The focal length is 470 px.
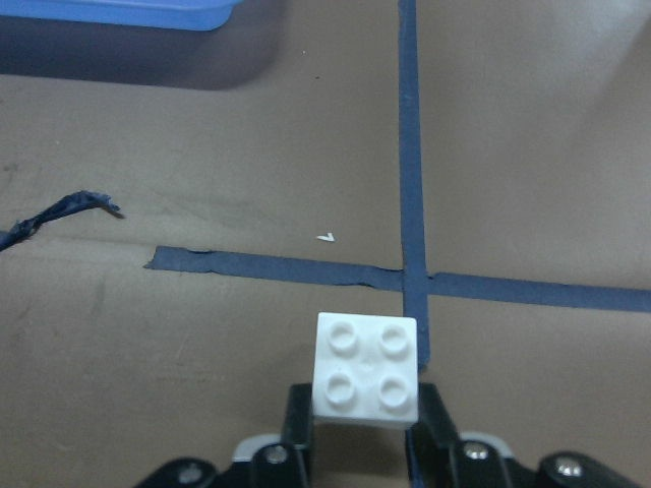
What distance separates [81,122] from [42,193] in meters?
0.039

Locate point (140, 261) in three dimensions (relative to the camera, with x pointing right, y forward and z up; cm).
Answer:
(-7.3, 18.4, -0.7)

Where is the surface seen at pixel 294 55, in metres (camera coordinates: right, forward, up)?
(-0.017, 0.241, 0.096)

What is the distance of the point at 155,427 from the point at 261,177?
0.350 feet

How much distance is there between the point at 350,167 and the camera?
213 mm

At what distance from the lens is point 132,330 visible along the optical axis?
0.564ft

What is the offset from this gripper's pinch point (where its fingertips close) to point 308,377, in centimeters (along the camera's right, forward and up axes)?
(-1.9, 0.9, 1.0)

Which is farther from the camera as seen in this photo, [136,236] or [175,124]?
[175,124]

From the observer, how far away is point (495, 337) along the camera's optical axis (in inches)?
7.13

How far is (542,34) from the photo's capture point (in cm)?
26.5

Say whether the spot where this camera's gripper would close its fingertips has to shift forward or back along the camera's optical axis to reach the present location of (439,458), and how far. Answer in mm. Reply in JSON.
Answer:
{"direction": "back", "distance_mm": 41}

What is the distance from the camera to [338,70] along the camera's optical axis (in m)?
0.239

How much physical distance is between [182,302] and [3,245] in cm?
7.4

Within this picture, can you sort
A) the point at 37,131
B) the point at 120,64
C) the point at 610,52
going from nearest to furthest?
the point at 37,131 < the point at 120,64 < the point at 610,52

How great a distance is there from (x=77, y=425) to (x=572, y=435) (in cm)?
17.0

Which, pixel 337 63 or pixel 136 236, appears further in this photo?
pixel 337 63

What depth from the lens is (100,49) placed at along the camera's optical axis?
0.761ft

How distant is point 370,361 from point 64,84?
0.629 ft

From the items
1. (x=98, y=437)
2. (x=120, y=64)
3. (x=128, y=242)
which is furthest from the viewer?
(x=120, y=64)

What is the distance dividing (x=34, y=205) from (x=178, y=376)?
9.5cm

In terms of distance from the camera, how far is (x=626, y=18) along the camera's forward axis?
0.278 meters

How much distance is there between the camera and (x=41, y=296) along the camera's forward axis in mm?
175

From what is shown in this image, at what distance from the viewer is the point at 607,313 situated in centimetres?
18.9

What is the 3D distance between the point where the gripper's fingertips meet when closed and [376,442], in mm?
11

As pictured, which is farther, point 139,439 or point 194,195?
point 194,195

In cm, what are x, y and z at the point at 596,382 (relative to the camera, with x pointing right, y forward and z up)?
(10.0, 17.6, -5.2)

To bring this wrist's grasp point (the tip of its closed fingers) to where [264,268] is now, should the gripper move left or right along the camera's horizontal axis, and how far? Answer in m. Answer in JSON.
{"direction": "left", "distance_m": 0.036}
